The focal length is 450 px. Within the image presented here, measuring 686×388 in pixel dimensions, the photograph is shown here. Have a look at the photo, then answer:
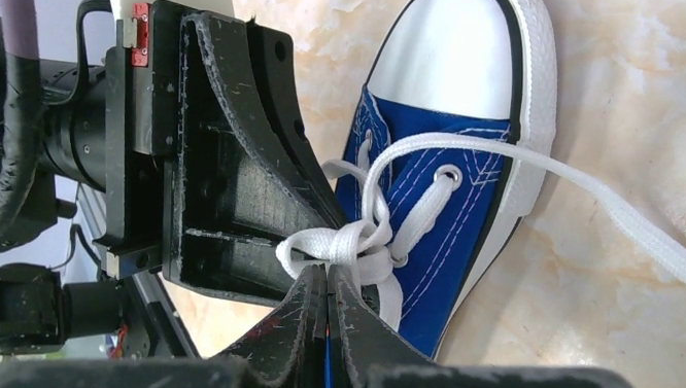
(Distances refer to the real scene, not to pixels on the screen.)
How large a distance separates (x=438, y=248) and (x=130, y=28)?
129 mm

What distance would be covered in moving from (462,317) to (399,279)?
0.172 feet

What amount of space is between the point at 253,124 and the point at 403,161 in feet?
0.180

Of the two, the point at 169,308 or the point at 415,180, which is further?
the point at 169,308

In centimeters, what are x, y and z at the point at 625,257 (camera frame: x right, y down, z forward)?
(9.8, 2.2, 15.4)

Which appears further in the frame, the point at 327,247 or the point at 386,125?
the point at 386,125

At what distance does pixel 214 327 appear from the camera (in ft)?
1.220

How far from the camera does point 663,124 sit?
0.148 meters

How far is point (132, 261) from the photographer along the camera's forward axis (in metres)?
0.161

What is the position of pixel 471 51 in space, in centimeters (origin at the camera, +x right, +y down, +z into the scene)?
(4.4, -4.8, 15.4)

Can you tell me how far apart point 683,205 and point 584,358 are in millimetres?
63

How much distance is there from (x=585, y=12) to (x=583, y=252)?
0.292ft

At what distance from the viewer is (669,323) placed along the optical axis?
14.3 cm

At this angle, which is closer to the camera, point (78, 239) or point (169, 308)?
point (169, 308)

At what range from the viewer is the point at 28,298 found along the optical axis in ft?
1.416

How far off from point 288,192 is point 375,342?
82 millimetres

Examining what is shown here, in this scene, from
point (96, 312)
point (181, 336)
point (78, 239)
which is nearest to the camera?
point (181, 336)

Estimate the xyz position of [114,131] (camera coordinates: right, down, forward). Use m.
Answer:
(-0.081, -0.022, 0.158)

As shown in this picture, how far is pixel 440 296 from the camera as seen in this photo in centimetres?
16.6

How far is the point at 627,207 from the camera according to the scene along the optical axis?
15.3 centimetres

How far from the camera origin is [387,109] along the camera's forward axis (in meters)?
0.185

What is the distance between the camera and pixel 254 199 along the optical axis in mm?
167

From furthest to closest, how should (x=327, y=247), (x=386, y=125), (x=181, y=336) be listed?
(x=181, y=336) → (x=386, y=125) → (x=327, y=247)
